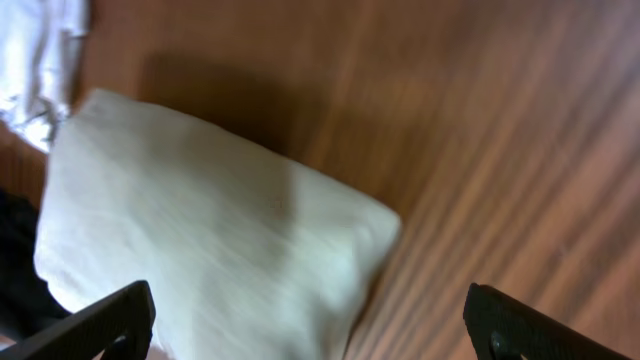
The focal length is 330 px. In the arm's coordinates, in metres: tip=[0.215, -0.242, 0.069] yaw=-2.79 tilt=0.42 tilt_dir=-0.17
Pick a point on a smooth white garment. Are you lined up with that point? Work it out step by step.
Smooth white garment: pixel (181, 209)
Where the gripper would land: (347, 253)
Error right in the picture: about -0.073 m
Error up in the picture: about 0.011 m
Picture right, in the arm's axes = (cos(yaw), sin(yaw)) = (cos(-2.79), sin(-2.79)) = (-0.939, -0.344)
Picture up, in the arm's axes = (-sin(yaw), cos(yaw)) = (0.344, -0.939)
Move = error right * picture right + error up * picture up = -0.073 * (-0.939, -0.344) + 0.011 * (0.344, -0.939) = (0.072, 0.015) m
Goal = tip + move = (0.215, -0.242) + (0.072, 0.015) = (0.287, -0.227) m
Distance to move = sqrt(0.072^2 + 0.015^2) = 0.074 m
Lined up (within 0.02 m)? 0.074 >= 0.02, so no
